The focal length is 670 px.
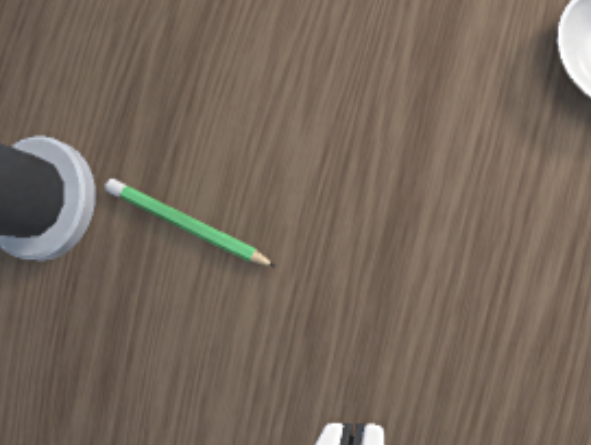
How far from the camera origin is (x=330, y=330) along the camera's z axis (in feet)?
1.484

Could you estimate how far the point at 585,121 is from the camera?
0.440 metres

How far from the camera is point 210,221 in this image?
472mm

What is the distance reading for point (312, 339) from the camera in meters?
0.454

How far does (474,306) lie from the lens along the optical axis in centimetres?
43.9

